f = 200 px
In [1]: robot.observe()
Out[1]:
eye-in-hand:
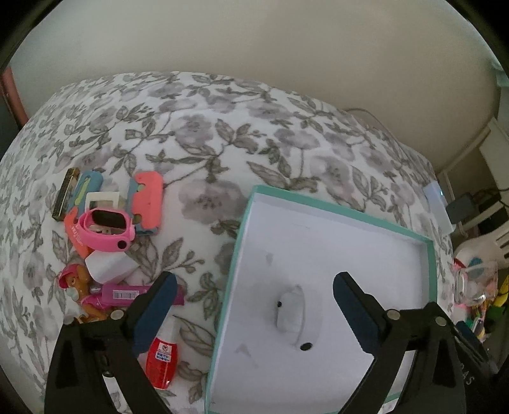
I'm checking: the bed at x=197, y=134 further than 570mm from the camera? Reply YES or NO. NO.
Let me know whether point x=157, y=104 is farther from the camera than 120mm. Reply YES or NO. YES.
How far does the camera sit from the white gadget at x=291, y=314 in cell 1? Close to 154mm.
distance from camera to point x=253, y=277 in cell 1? About 182mm.
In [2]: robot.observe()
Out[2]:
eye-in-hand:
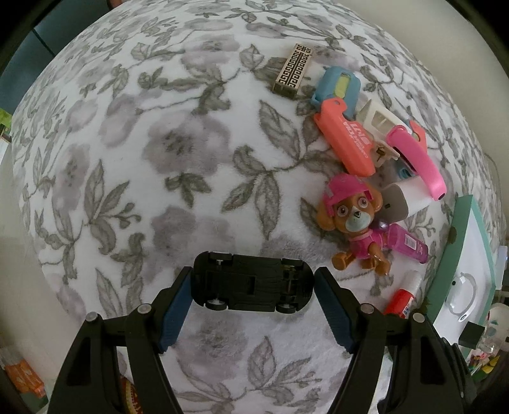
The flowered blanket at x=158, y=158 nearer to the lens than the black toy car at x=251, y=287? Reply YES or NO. NO.
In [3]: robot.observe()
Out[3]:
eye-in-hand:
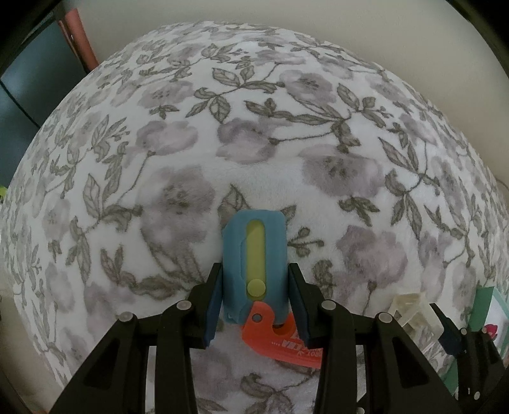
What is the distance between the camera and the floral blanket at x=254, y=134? Estimated at 154mm.
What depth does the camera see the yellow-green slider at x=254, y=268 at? It's 108mm away.
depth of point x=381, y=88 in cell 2 That's 157mm.
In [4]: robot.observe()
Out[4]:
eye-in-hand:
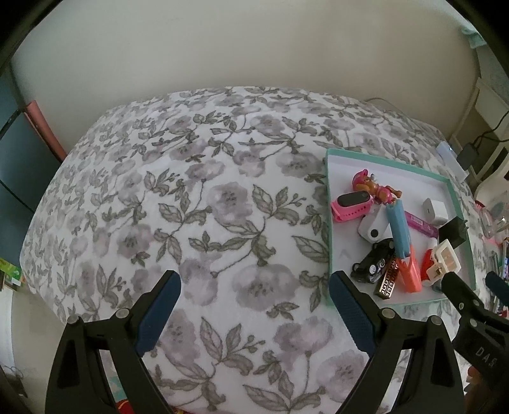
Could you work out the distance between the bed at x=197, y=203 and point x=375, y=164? Somewhere around 300mm.
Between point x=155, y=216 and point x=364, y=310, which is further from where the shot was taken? I think point x=155, y=216.
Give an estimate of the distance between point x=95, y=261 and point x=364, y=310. I'd say 363mm.
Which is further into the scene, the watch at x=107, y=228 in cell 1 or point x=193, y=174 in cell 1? Point x=193, y=174 in cell 1 is the farther one.
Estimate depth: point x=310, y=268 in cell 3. Roughly 123mm.
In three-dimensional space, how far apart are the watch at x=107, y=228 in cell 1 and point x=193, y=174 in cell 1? My estimate is 117mm.
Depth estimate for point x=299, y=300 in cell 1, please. The depth is 146mm.
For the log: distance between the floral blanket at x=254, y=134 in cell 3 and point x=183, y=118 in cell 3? 74mm
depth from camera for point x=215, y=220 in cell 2 Depth: 131mm.
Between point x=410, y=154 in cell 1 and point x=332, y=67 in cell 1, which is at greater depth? Point x=410, y=154 in cell 1 lies farther out.
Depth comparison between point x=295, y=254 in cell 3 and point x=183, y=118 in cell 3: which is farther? I think point x=183, y=118 in cell 3.
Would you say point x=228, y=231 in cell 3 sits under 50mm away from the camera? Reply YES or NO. NO.
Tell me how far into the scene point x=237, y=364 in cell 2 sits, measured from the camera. Approximately 123mm.
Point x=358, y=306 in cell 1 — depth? About 75mm.
